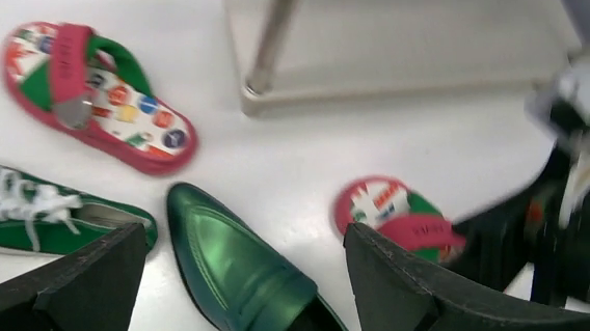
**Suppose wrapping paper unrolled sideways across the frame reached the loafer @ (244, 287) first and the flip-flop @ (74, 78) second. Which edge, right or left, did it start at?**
Right

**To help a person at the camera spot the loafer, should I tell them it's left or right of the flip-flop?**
Right

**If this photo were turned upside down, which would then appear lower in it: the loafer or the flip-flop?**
The flip-flop

